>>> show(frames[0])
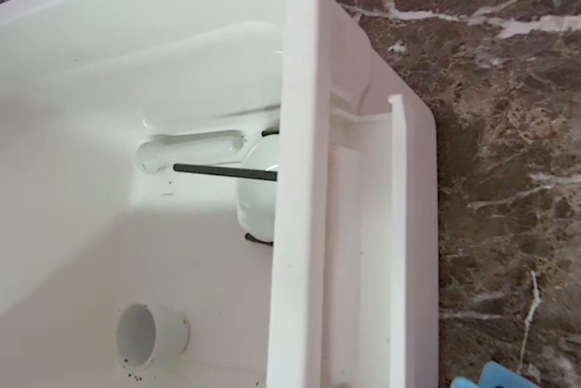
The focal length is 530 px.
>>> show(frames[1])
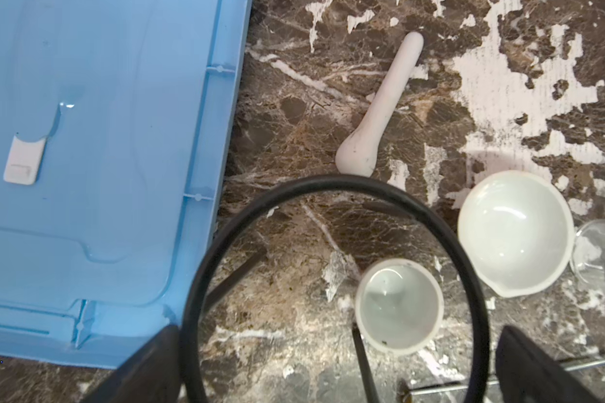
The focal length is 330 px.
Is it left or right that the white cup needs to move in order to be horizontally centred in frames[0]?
right

